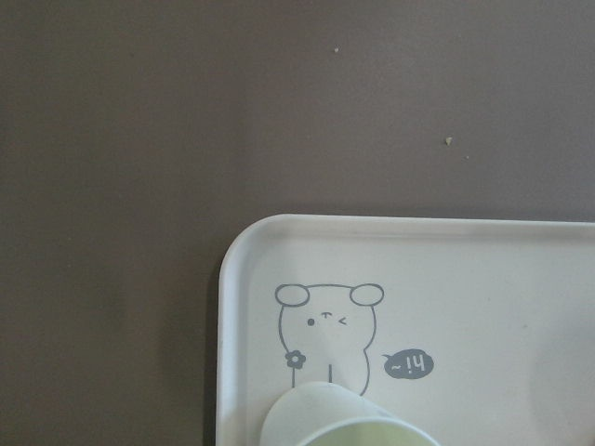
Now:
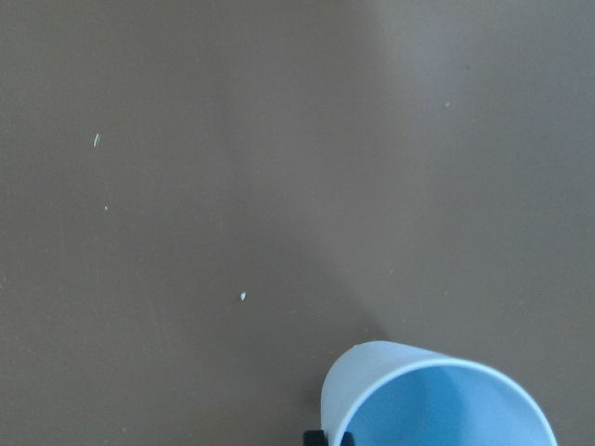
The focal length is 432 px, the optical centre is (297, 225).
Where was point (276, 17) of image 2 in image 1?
out of view
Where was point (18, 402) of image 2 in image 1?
out of view
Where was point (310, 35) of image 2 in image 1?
out of view
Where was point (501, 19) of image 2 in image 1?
out of view
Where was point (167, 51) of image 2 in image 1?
out of view
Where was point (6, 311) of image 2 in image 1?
out of view
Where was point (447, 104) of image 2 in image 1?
out of view
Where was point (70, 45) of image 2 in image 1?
out of view
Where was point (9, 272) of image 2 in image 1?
out of view
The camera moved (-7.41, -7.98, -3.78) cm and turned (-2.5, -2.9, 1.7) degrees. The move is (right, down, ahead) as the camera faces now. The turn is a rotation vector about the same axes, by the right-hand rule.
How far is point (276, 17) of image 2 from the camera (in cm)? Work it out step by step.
In image 1: out of view, so can't triangulate
Depth by eye ≈ 26.9 cm
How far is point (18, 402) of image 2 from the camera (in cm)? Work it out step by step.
In image 1: out of view, so can't triangulate
Depth by eye ≈ 24.2 cm
